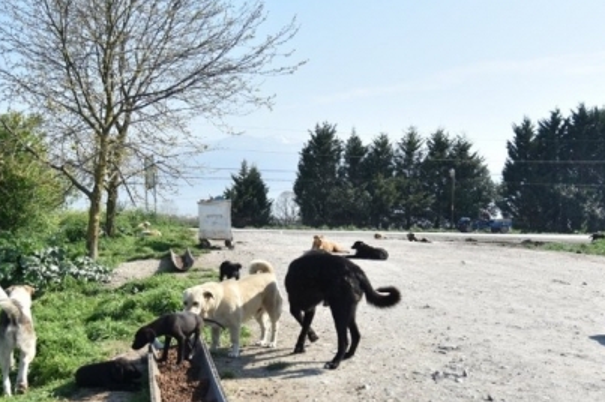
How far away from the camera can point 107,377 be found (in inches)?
256

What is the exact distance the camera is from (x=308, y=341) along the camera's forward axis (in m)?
8.41

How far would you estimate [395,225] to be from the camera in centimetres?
5714

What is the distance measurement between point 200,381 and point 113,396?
789 mm

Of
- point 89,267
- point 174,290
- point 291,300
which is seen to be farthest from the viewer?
point 89,267

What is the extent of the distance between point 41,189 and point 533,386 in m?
17.5

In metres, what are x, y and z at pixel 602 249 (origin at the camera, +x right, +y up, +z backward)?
(11.00, -1.83, -26.98)

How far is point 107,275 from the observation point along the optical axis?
47.4ft

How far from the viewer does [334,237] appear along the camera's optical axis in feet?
113

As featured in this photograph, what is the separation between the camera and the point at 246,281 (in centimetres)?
806

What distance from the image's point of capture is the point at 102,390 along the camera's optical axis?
21.2 feet

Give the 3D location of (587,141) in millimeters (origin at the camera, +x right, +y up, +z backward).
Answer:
(24083, 4892, -62957)

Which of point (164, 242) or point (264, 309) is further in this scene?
point (164, 242)

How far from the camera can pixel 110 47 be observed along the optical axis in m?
16.2

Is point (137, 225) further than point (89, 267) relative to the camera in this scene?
Yes

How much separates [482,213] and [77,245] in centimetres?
3986

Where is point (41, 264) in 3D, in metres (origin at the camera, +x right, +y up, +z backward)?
(-5.09, -1.24, -13.77)

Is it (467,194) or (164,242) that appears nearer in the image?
(164,242)

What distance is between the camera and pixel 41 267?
44.8ft

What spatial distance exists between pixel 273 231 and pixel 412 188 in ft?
68.8

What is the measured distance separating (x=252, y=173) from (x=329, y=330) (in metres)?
46.3

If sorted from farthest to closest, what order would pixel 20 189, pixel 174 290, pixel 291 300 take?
pixel 20 189 → pixel 174 290 → pixel 291 300

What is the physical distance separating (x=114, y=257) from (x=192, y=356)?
1149 cm
